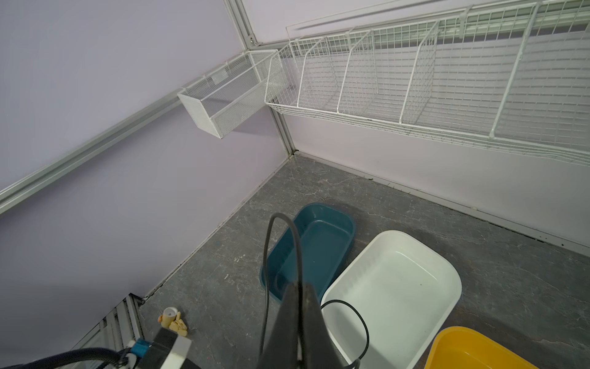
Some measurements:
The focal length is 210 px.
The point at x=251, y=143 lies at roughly 79.2 cm from the camera.
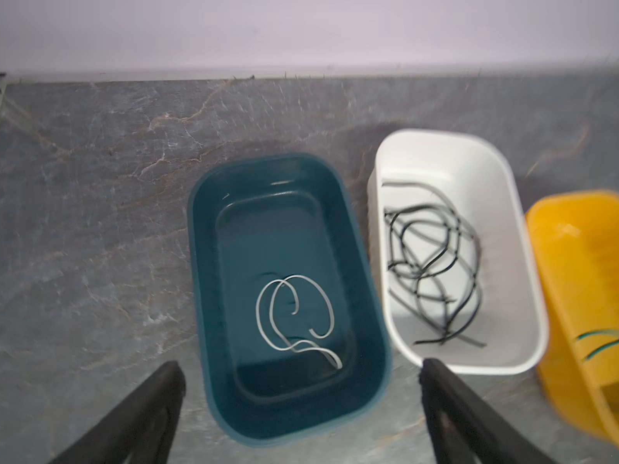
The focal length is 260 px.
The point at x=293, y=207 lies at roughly 33.3 cm from the camera.
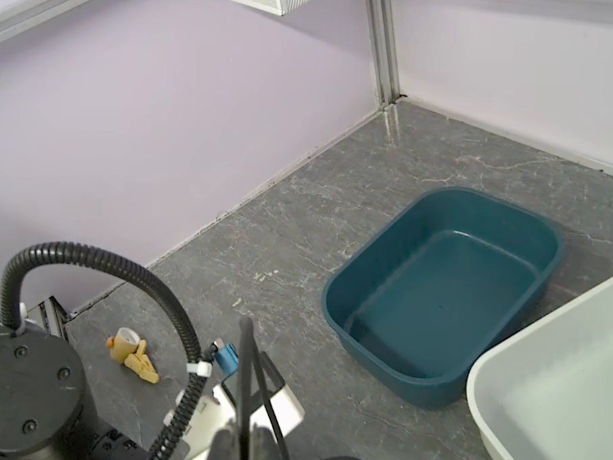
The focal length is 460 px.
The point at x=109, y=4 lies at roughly 56.5 cm from the camera.
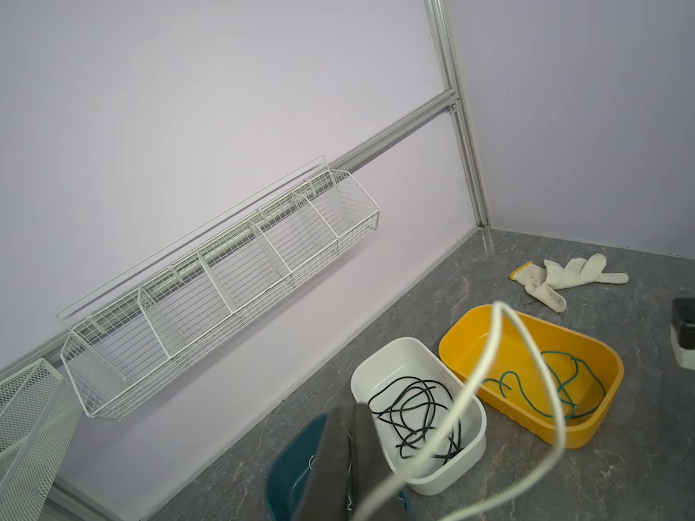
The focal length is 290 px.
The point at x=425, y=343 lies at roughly 67.1 cm from the camera.
